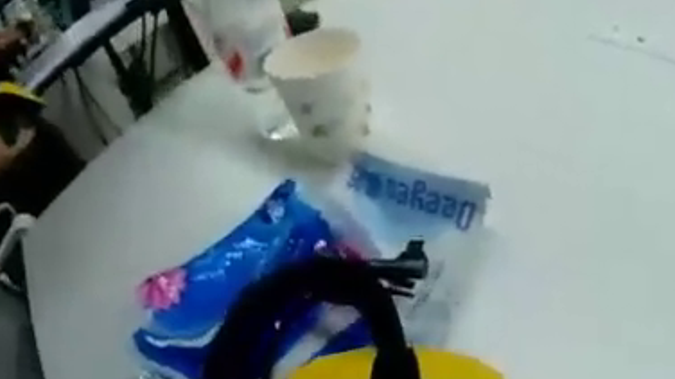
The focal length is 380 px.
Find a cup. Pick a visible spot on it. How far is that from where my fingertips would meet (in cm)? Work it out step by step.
Where the fingertips would meet: pixel (416, 323), depth ~ 12.8 cm
Cup: pixel (315, 69), depth ~ 22.7 cm
Forward = object depth - fingertip depth = 22.7 - 12.8 = 9.9 cm
Right of the fingertips ~ -5.4 cm
Down from the fingertips ~ -11.7 cm
Straight-line distance = sqrt(forward**2 + right**2 + down**2) = sqrt(9.9**2 + (-5.4)**2 + (-11.7)**2) = 16.2 cm
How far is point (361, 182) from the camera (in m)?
0.238
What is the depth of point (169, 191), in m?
0.304
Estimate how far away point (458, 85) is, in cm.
32.4
